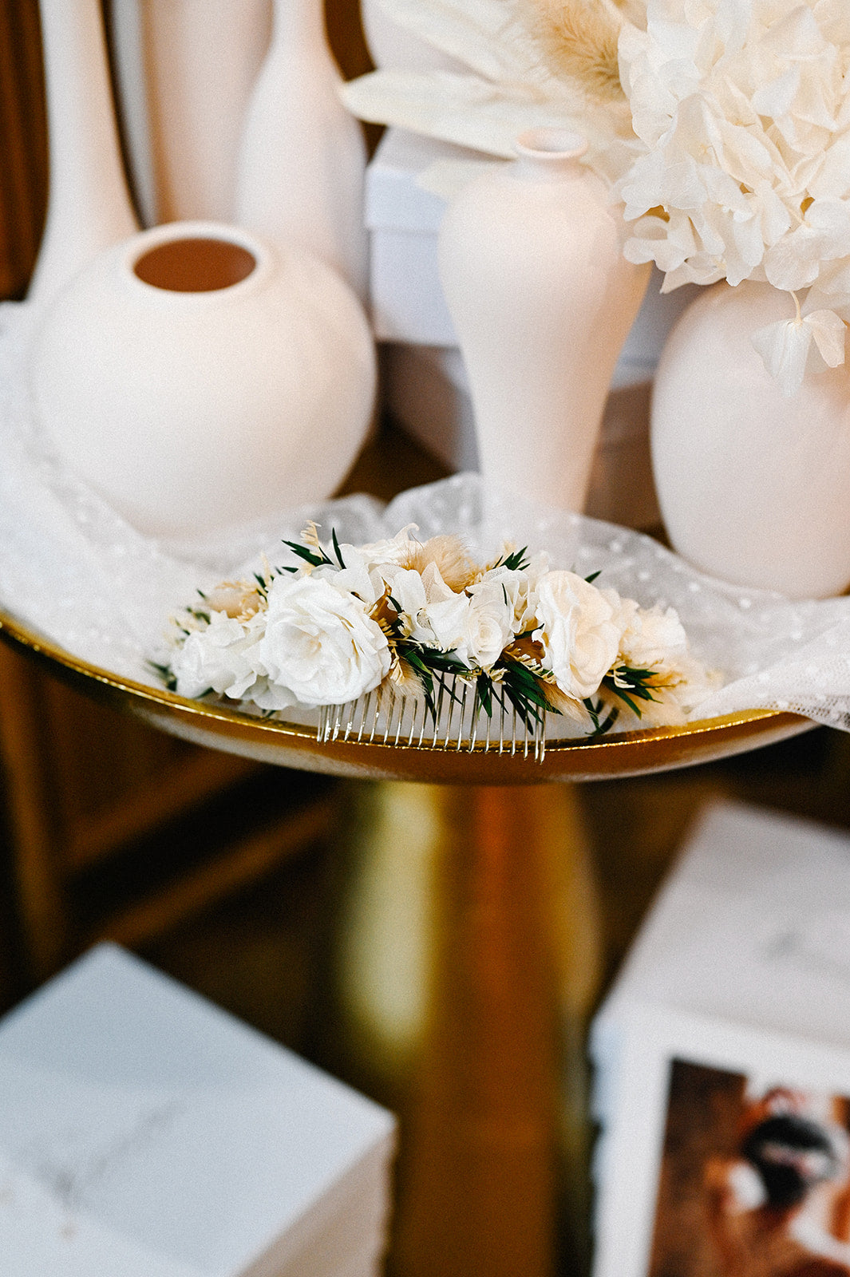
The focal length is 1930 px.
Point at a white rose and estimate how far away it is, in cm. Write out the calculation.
Pixel: (321, 642)
Edges: (270, 587), (366, 691)
Apparent span = sqrt((366 - 270)**2 + (691 - 587)**2) = 142 px
True span ~ 4.6 cm
Depth = focal length * true span / apparent span = 1930 * 4.6 / 142 = 62.5 cm
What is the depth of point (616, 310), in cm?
68.5
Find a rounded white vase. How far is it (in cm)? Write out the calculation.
Pixel: (539, 313)
Edges: (536, 129), (541, 500)
Apparent span = sqrt((541 - 536)**2 + (500 - 129)**2) = 371 px
True span ~ 13.1 cm
Depth = focal length * true span / apparent span = 1930 * 13.1 / 371 = 68.1 cm
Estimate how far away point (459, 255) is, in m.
0.67
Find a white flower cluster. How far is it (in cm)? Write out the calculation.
Pixel: (430, 629)
Edges: (181, 621), (687, 644)
Apparent span = sqrt((687 - 181)**2 + (644 - 621)**2) = 507 px
True span ~ 16.7 cm
Depth = focal length * true span / apparent span = 1930 * 16.7 / 507 = 63.6 cm
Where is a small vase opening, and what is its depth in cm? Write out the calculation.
Pixel: (194, 265)
Edges: (133, 267), (255, 262)
Apparent span = sqrt((255 - 133)**2 + (267 - 262)**2) = 122 px
True span ~ 4.9 cm
Depth = focal length * true span / apparent span = 1930 * 4.9 / 122 = 77.5 cm
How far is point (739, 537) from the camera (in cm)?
70.2
